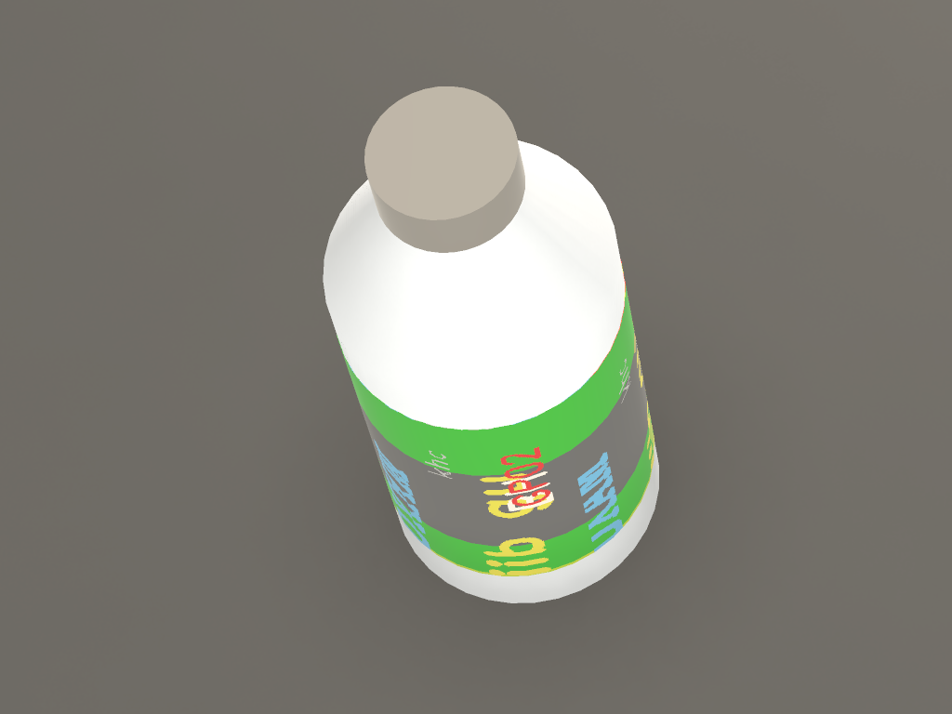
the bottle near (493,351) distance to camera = 75.8 centimeters.
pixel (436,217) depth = 73.1 centimeters.
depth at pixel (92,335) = 90.0 centimeters.
